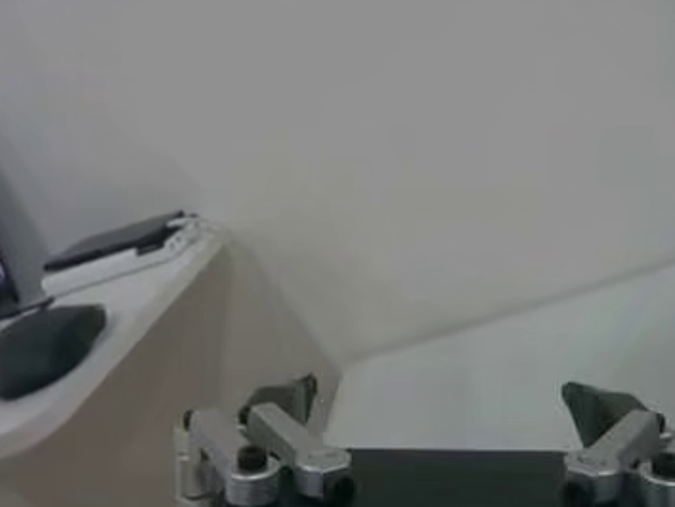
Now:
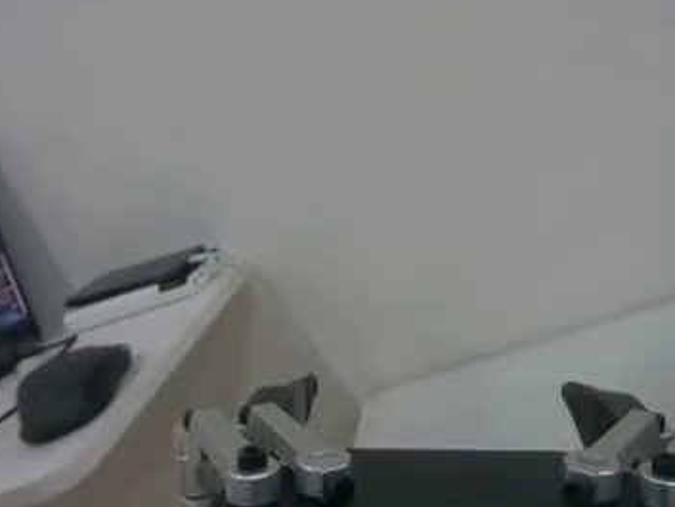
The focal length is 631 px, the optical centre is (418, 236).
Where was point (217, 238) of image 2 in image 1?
[194, 204]
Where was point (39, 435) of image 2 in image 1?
[10, 391]
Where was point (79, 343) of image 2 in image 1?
[54, 304]
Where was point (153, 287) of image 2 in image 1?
[131, 251]
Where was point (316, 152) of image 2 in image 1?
[296, 117]
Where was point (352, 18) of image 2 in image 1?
out of view
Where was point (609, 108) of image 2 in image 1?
[590, 76]
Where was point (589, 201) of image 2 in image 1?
[569, 170]
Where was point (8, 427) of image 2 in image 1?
out of view
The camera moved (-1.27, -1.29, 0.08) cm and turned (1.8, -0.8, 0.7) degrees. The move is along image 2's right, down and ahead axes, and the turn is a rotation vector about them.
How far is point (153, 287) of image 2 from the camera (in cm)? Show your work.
Same point in image 1: (131, 251)
Lens distortion: small
With the camera's turn undone = (131, 251) rotated by (-1.8, 0.8, -0.7) degrees = (142, 274)
Parallax in y = 274 - 287 = -13 px
Pixels from centre = 274 - 236 = 38 px
Depth = (focal length · move down - pixels from centre · move ahead) / parallax = (631 · (-1.29) - 38 · 0.08) / (-13) = (-813.99 - 3.04) / (-13) = -817.03 / (-13) = 62.8 cm
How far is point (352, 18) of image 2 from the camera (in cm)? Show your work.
Same point in image 1: out of view, so can't triangulate
Depth ≈ 61.3 cm
